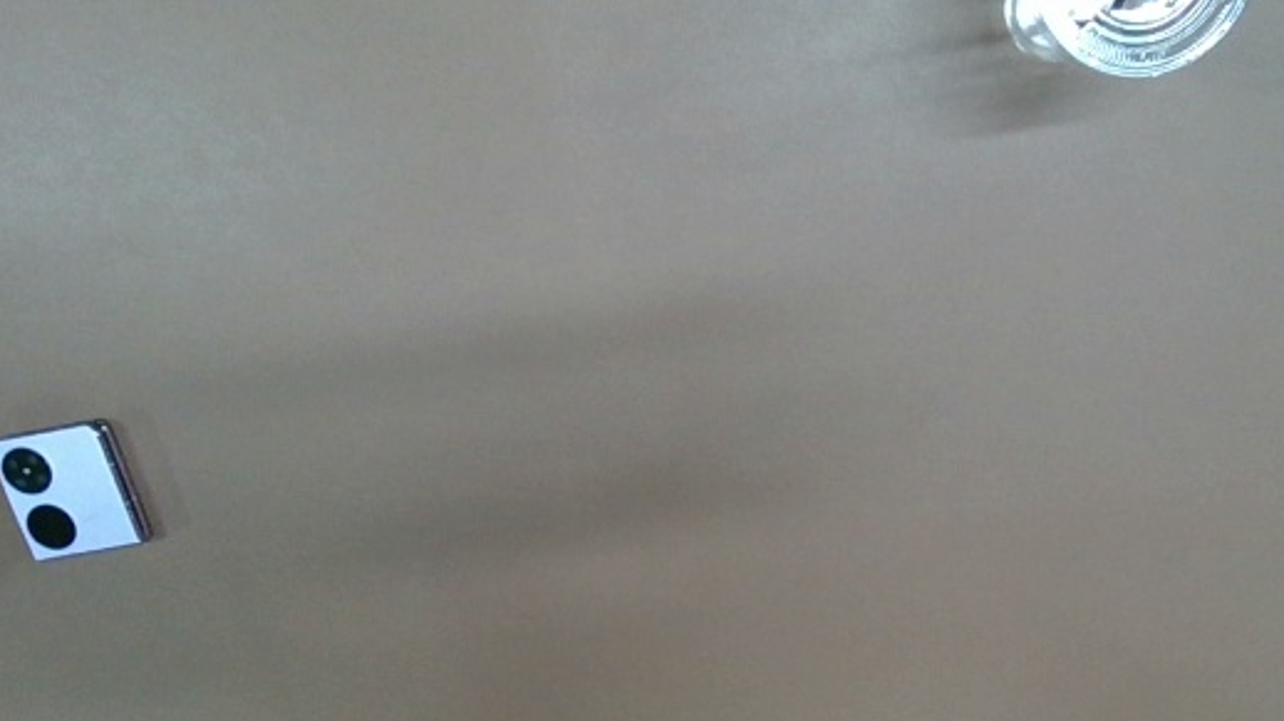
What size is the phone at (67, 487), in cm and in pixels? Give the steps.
Actual span ~ 8.2 cm
Endpoints: (47, 432), (91, 550)
Apparent span = sqrt((91 - 47)**2 + (550 - 432)**2) = 126 px
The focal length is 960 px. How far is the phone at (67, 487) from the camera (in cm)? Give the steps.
Distance from the camera = focal length * actual span / apparent span = 960 * 8.2 / 126 = 62.5 cm
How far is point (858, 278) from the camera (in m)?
0.58
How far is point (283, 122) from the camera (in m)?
0.56
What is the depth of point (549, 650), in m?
0.66
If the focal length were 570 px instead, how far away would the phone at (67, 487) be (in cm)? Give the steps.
Distance from the camera = focal length * actual span / apparent span = 570 * 8.2 / 126 = 37.1 cm
